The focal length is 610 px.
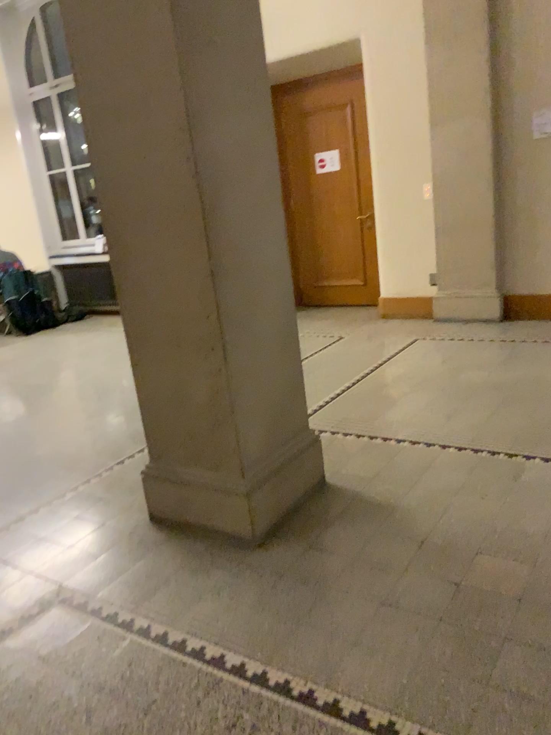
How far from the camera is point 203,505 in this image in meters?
2.62

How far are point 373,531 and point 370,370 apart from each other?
7.02ft

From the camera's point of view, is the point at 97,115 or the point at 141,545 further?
the point at 141,545

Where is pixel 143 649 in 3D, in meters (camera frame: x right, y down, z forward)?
(-0.42, 0.94, 1.98)

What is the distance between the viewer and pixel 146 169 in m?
2.29

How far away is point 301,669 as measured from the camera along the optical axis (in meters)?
1.82

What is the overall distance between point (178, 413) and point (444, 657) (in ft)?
4.52

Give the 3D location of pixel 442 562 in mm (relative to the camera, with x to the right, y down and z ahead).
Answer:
(608, 736, 2203)

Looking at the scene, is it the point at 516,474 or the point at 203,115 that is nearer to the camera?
the point at 203,115

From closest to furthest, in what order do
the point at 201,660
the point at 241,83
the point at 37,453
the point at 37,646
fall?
1. the point at 201,660
2. the point at 37,646
3. the point at 241,83
4. the point at 37,453

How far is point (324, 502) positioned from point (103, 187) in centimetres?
165

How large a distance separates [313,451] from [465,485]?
70 centimetres

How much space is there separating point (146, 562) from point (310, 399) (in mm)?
1895

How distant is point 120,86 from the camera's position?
225cm

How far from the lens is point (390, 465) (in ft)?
9.90

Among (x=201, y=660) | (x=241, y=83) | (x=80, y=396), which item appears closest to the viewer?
(x=201, y=660)

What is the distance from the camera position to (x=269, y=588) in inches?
86.3

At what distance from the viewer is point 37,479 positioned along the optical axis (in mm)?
3396

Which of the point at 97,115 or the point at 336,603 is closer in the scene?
the point at 336,603

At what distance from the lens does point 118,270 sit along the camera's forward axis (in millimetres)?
2574

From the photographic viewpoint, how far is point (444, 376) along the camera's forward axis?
4.16 metres

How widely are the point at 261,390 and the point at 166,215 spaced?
80 cm

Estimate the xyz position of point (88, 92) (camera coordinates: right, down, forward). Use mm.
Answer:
(-717, -1036, 2354)
